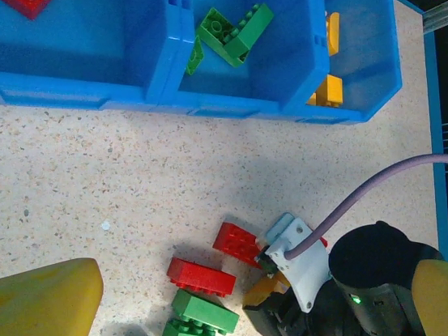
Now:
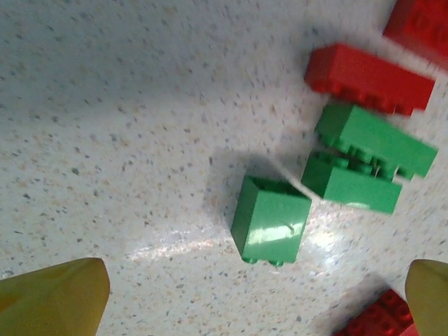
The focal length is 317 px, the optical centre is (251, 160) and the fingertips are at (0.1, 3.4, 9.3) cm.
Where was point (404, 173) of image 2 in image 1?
[221, 332]
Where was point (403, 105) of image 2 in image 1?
[219, 292]
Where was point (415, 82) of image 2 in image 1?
[225, 279]
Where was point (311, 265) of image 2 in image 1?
out of view
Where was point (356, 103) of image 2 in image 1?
[193, 294]
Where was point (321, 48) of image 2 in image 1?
[176, 258]
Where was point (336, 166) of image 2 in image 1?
[181, 331]
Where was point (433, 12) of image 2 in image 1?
[236, 239]
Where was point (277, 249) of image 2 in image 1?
out of view
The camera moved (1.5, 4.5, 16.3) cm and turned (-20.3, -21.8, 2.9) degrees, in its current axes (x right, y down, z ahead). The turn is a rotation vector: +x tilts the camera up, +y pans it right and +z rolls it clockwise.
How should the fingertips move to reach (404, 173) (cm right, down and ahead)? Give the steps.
Match in image 1: (221, 332)
Lens distortion: small
Without the rotation = (221, 332) rotated by (20.3, 21.8, -2.9) degrees = (347, 207)
Parallax in x = 347 - 404 = -57 px
Pixels from centre = 347 - 251 = 96 px
Depth = (focal length * move right - pixels from centre * move ahead) / parallax = (317 * 1.5 - 96 * 16.3) / (-57) = (475.5 - 1564.8) / (-57) = -1089.3 / (-57) = 19.1 cm
Right of the camera = (x - centre x) * depth / focal length = (404 - 251) * 19.1 / 317 = 9.2 cm
Down from the camera = (y - centre y) * depth / focal length = (173 - 160) * 19.1 / 317 = 0.8 cm
Offset = (right, down, depth) - fingertips = (9.2, 0.8, 19.1) - (0.1, 3.4, 9.3) = (9.1, -2.6, 9.8) cm
Is that point where the fingertips would close? no
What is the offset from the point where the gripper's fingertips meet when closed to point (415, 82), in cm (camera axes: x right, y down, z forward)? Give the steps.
Match in image 1: (225, 279)
Lens distortion: small
Without the rotation = (225, 279) rotated by (20.3, 21.8, -2.9) degrees = (351, 161)
Parallax in y = 161 - 82 = 79 px
Pixels from centre = 161 - 160 = 1 px
Depth = (focal length * move down - pixels from centre * move ahead) / parallax = (317 * 4.5 - 1 * 16.3) / 79 = (1426.5 - 16.3) / 79 = 1410.2 / 79 = 17.9 cm
Right of the camera: about 9.4 cm
Down from the camera: about -4.5 cm
Offset = (right, down, depth) - fingertips = (9.4, -4.5, 17.9) - (0.1, 3.4, 9.3) = (9.3, -7.9, 8.6) cm
Is that point where the fingertips would close? no
